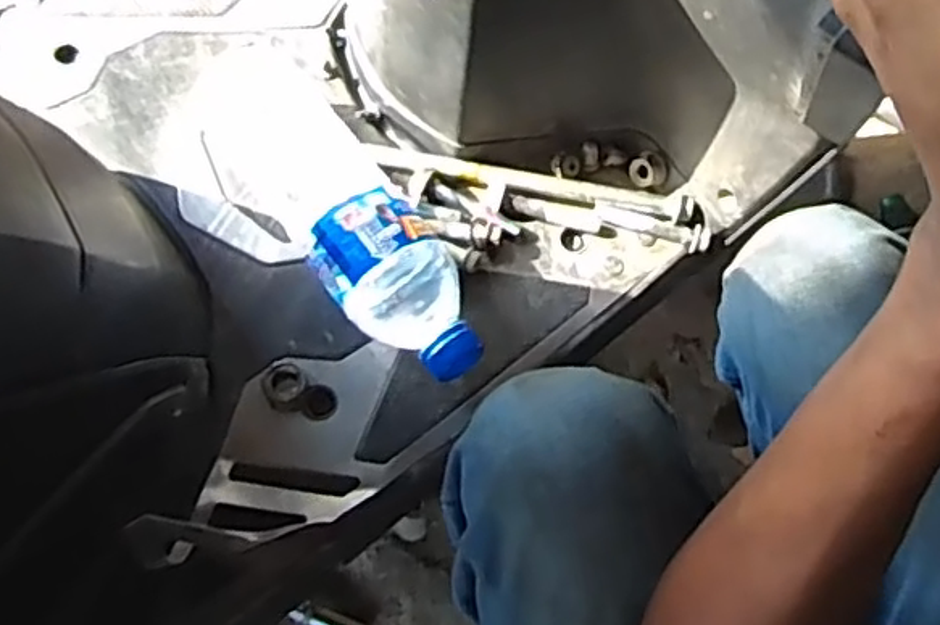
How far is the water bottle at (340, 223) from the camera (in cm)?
52.1
